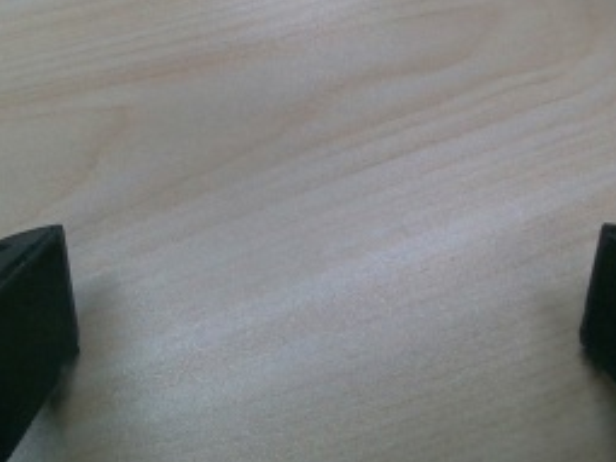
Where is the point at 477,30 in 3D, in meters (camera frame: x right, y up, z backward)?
(0.043, 0.051, -0.134)

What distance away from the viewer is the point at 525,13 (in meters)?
0.14

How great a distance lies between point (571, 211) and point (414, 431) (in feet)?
0.19

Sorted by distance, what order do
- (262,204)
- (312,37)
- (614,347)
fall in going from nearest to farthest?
(614,347), (262,204), (312,37)

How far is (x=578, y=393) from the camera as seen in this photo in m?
0.10

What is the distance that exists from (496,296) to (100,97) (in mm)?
98

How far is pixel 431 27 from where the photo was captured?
13.4 centimetres

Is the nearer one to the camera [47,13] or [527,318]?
[527,318]

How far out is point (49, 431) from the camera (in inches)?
3.59

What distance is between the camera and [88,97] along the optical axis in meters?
0.12

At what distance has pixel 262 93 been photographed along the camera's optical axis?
123mm

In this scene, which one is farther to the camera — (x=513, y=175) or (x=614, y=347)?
(x=513, y=175)

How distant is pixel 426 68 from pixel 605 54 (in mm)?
46

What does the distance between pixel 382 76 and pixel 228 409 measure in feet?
0.27

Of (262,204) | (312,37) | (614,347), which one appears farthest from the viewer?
(312,37)

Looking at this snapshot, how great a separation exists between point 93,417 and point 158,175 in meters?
0.05

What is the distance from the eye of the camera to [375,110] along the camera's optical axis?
0.12 meters

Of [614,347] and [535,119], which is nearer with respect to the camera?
[614,347]

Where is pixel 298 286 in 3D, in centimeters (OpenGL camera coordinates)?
(-0.2, -1.1, -10.4)

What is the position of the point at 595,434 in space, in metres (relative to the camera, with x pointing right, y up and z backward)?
(0.050, -0.035, -0.096)

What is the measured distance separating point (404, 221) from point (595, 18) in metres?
0.08

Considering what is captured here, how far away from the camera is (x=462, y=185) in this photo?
115 mm

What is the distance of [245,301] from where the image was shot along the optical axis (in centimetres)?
10.2
